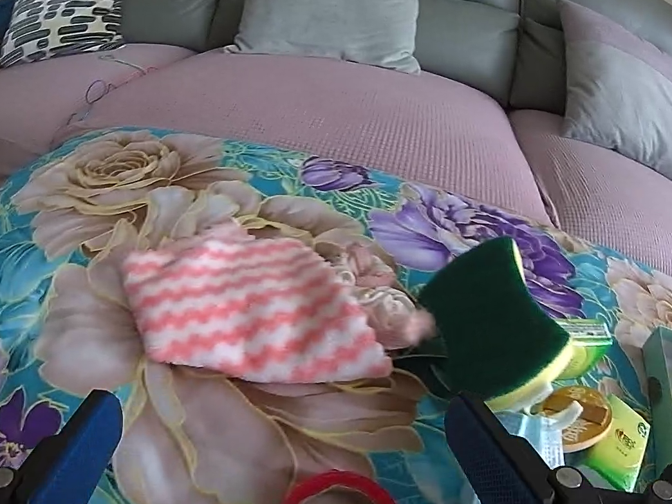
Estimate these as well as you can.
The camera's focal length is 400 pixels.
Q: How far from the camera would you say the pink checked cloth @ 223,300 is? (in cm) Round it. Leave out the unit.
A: 23
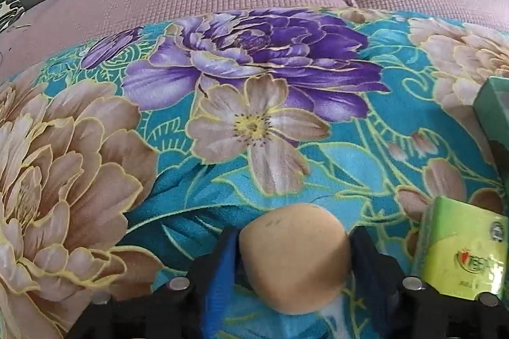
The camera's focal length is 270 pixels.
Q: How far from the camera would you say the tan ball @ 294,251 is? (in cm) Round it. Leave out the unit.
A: 11
